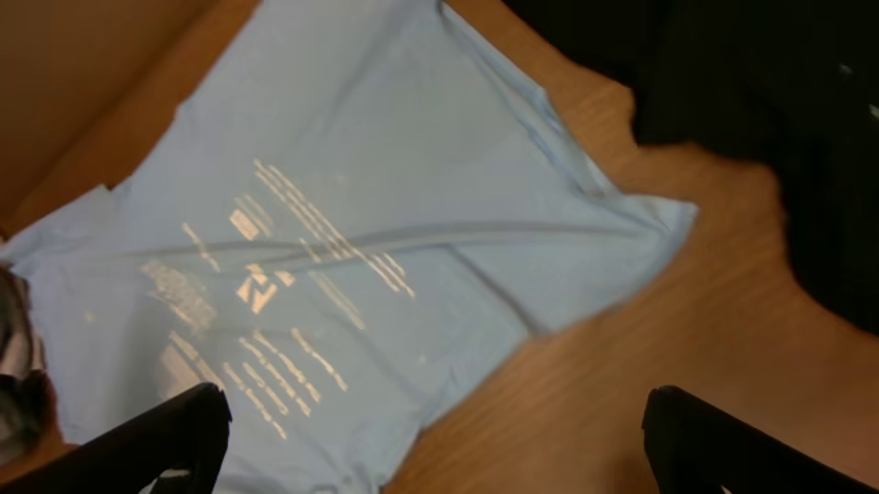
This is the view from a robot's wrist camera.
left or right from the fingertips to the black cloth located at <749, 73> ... Right.
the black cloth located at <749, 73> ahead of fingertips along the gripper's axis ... 0.283 meters.
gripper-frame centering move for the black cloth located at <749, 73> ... Right by 0.232 meters and up by 0.051 meters.
